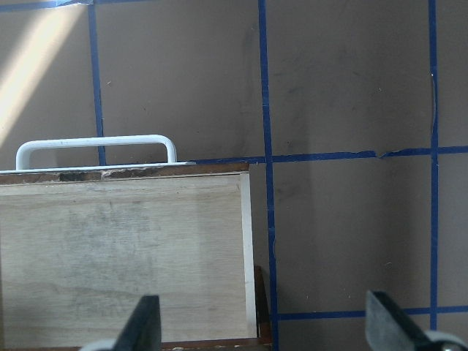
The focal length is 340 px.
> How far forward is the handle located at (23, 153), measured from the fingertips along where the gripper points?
About 0.20 metres.
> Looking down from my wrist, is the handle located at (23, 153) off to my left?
Yes.
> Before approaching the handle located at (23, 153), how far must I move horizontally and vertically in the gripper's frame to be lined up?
Left: 0.23 metres, then up: 0.06 metres.
